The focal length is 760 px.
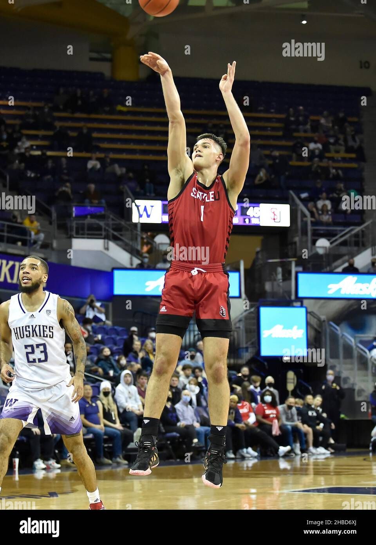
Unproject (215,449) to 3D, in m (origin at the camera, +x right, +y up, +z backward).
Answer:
(0.18, -1.14, -4.92)

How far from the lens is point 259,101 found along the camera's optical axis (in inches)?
958

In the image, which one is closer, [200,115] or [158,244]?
[158,244]

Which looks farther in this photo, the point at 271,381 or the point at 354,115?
the point at 354,115

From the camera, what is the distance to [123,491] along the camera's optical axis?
794cm

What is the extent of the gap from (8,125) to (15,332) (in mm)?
17204

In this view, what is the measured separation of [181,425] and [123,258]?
6958 millimetres

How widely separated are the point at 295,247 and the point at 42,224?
6.44m

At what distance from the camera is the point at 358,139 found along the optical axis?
24203mm

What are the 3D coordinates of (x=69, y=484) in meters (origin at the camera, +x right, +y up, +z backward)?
(-1.36, -2.44, -8.73)

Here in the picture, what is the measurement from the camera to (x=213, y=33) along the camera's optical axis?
81.6 ft

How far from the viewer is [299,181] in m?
21.9

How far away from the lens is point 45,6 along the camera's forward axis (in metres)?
22.8

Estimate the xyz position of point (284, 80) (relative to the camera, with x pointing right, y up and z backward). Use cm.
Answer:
(321, 635, -2517)

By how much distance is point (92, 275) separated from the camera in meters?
17.1

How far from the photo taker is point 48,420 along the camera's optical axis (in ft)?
18.3

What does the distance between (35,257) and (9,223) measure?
10070 millimetres

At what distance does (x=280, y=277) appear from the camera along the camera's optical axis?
18.8 metres

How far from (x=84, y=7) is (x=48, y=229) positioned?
871cm

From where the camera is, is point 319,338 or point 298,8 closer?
point 319,338

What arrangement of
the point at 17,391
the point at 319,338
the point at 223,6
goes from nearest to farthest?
the point at 17,391, the point at 319,338, the point at 223,6

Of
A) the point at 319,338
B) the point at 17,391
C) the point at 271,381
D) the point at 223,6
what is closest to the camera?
the point at 17,391

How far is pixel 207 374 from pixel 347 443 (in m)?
12.5
